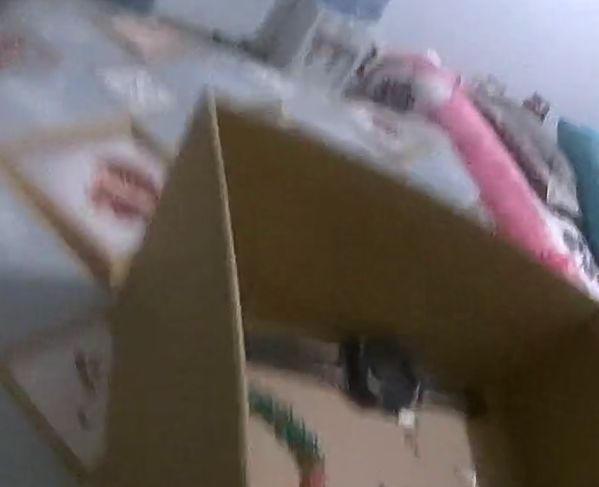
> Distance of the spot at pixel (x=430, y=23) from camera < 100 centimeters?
no
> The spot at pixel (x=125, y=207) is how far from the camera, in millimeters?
306 millimeters
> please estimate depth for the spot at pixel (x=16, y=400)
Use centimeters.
18.6 centimeters
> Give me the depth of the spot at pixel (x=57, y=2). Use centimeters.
49.1 centimeters
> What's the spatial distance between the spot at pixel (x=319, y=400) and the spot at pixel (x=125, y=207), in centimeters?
15.9 centimeters
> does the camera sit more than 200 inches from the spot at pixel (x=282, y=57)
no
